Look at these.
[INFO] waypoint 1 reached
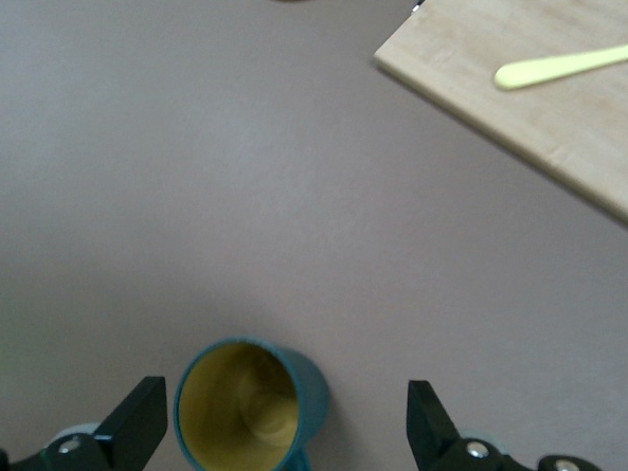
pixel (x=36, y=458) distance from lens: 105 mm
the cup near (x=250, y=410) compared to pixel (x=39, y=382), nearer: The cup near (x=250, y=410)
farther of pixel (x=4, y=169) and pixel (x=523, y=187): Pixel (x=4, y=169)
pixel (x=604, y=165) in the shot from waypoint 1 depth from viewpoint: 317 mm
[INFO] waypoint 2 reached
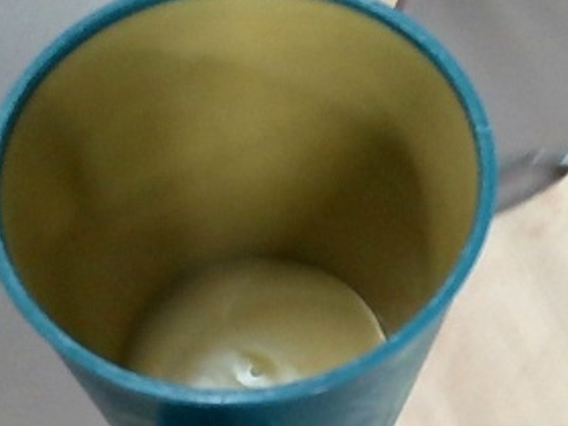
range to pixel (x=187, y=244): 188 mm
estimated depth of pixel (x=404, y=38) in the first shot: 390 mm
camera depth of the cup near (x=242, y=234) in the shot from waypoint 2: 191 mm
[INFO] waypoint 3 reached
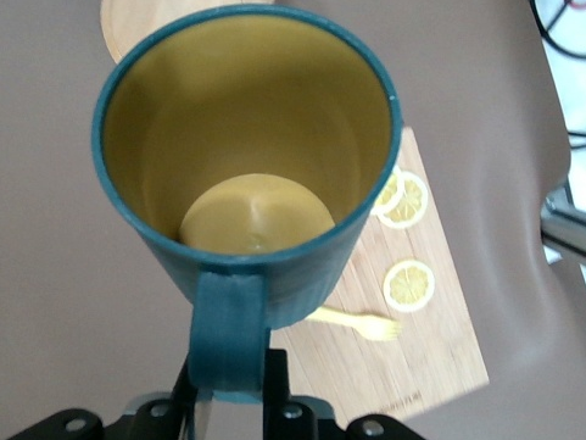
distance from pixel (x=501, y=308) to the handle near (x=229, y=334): 534 mm
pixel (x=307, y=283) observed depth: 129 mm
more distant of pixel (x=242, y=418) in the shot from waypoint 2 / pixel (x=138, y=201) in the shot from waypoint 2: Pixel (x=138, y=201) in the shot from waypoint 2
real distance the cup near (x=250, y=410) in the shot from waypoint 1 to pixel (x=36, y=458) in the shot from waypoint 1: 239 mm
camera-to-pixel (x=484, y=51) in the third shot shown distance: 481 mm
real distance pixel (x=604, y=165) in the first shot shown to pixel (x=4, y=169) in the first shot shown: 600 mm
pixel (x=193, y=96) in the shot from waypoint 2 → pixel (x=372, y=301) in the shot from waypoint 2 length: 66 mm
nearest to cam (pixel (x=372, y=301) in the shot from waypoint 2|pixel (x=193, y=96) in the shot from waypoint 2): Pixel (x=193, y=96) in the shot from waypoint 2
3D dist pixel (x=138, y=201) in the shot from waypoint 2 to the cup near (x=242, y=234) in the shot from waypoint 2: 32 mm
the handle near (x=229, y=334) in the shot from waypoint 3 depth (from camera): 106 mm
